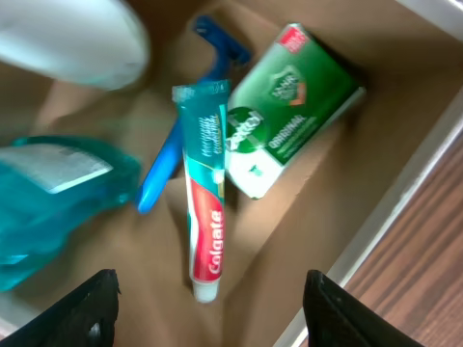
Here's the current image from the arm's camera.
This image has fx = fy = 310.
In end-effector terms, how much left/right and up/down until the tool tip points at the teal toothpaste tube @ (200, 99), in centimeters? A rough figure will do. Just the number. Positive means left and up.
1, 4
